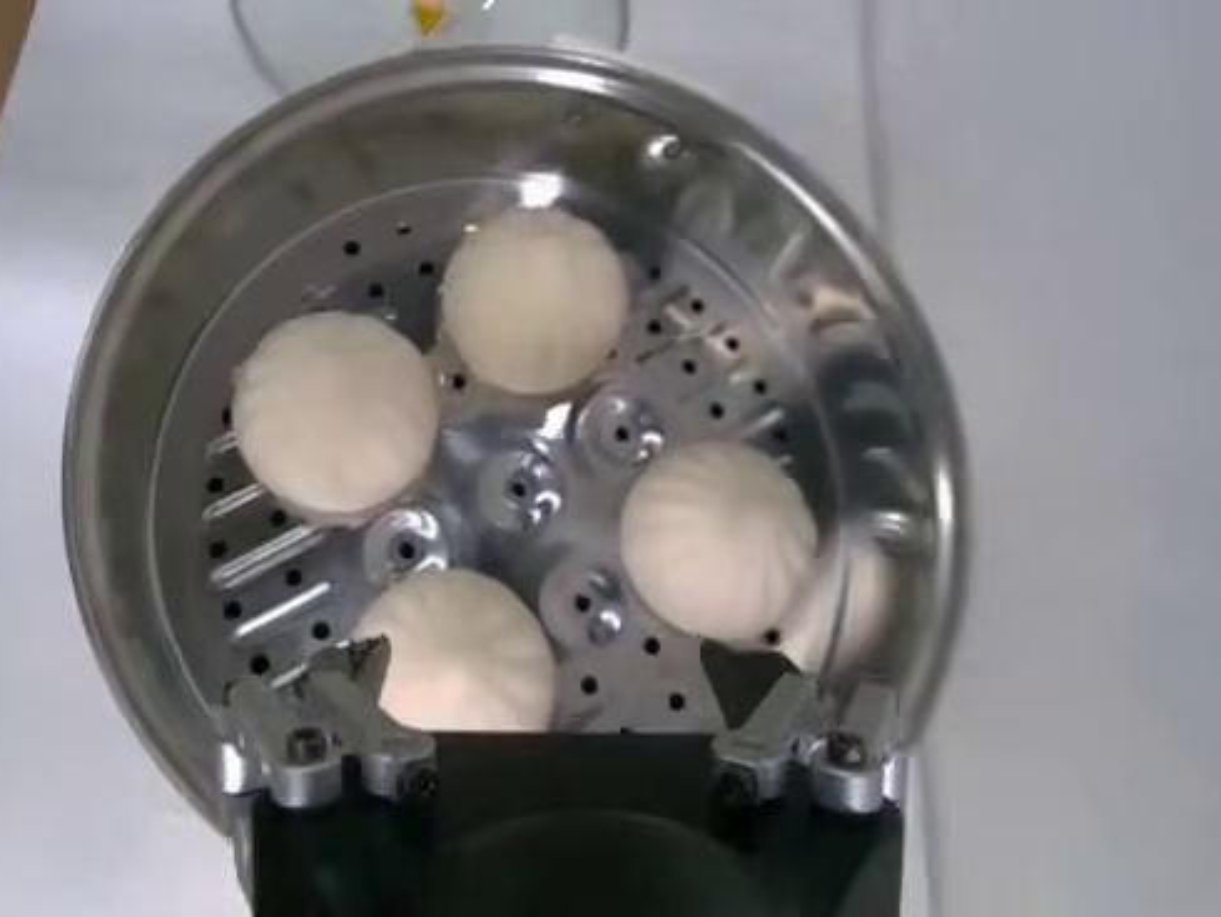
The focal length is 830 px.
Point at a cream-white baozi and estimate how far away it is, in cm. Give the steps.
Position in the image: (337, 397)
Opposite edges: (257, 349), (417, 480)
Size in the image = sqrt((417 - 257)**2 + (480 - 349)**2) = 207 px
Actual size ~ 7.5 cm
Depth = focal length * actual size / size in the image = 830 * 7.5 / 207 = 30.1 cm
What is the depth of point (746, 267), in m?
0.353
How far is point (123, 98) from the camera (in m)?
0.529
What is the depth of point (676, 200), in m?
0.349
